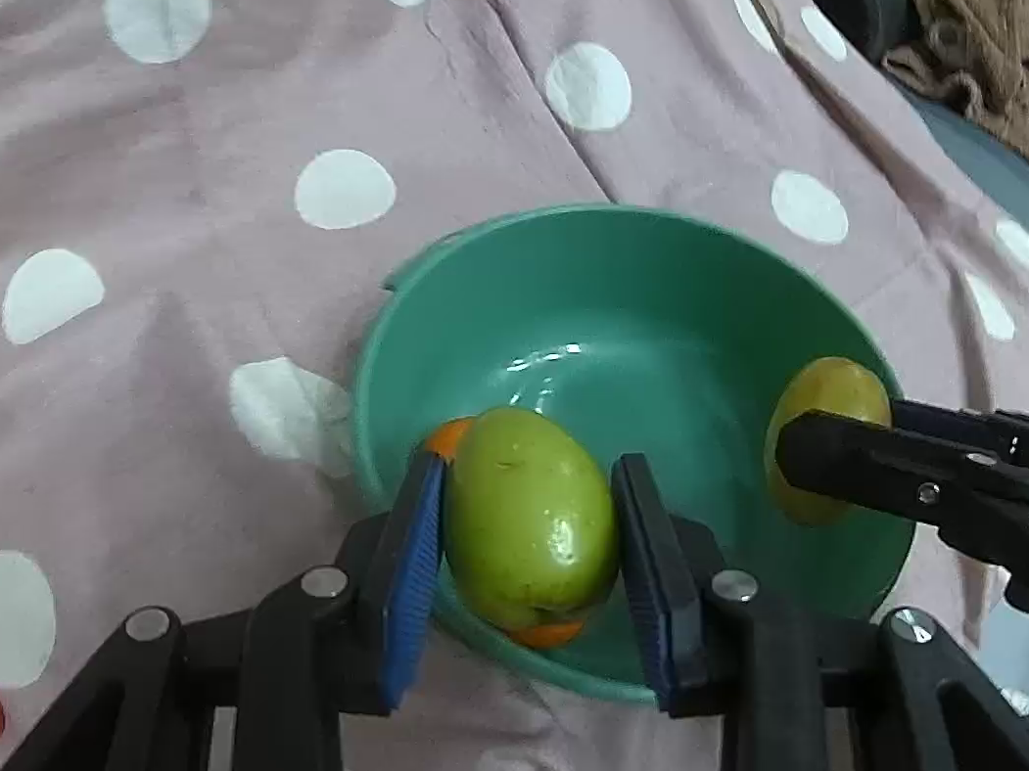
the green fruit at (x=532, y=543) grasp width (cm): 3.0
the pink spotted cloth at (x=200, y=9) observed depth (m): 0.280
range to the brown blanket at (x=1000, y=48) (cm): 74.6
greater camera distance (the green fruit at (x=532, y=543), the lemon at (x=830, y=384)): lemon
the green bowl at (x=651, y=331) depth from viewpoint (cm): 29.8
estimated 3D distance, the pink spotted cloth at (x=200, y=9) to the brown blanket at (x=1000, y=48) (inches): 45.9
